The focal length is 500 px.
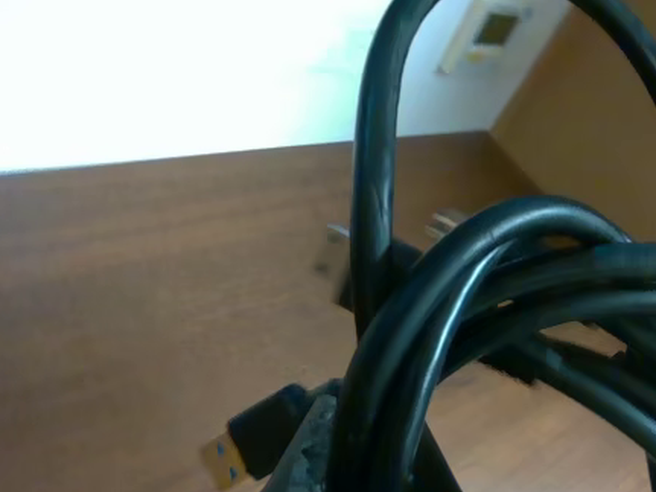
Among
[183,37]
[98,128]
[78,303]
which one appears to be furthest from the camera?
[98,128]

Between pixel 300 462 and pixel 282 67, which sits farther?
pixel 282 67

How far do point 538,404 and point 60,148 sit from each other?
635mm

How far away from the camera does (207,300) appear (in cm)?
54.4

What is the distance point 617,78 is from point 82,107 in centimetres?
77.8

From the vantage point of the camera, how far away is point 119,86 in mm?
553

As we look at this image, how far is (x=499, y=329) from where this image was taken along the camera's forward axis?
0.083 m

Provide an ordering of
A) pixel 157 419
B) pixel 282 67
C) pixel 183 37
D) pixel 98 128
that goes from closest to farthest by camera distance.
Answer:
1. pixel 157 419
2. pixel 183 37
3. pixel 98 128
4. pixel 282 67

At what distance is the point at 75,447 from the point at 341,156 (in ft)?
1.718

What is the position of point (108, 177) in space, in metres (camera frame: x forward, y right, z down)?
(0.611, -0.257, -0.081)

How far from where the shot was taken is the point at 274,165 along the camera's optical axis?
2.357ft

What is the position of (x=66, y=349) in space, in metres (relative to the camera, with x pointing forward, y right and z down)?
(0.469, -0.235, 0.094)

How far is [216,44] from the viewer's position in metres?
0.567

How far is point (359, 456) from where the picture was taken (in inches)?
2.66

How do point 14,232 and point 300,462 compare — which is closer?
point 300,462

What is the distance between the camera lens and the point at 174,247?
1.886 ft

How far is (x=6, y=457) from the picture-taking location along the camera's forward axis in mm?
404

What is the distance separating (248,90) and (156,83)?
0.115 metres

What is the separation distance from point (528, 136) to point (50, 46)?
2.567 ft

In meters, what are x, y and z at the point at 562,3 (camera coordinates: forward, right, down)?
(0.781, 0.388, -0.401)

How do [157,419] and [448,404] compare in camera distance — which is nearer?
[157,419]

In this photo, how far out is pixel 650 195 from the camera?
0.753 meters

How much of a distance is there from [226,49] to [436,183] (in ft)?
1.313
